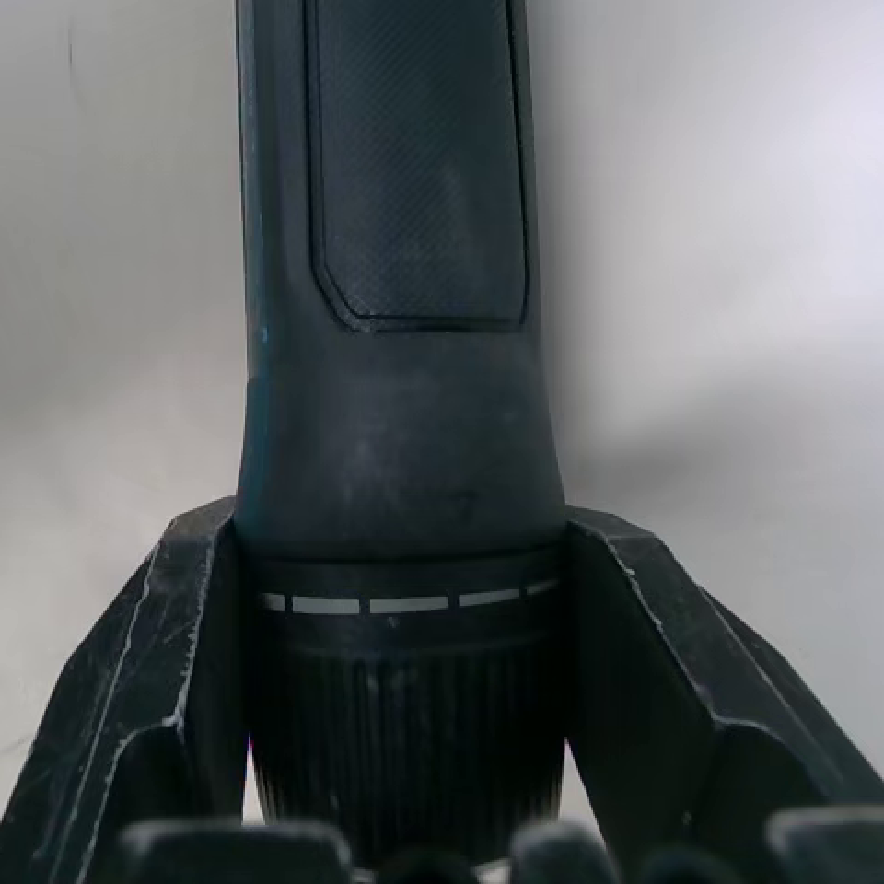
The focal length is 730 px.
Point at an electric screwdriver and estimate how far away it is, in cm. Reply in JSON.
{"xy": [402, 496], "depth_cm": 7.3}
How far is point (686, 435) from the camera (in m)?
0.108
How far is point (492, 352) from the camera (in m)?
0.078
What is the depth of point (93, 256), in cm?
11.8
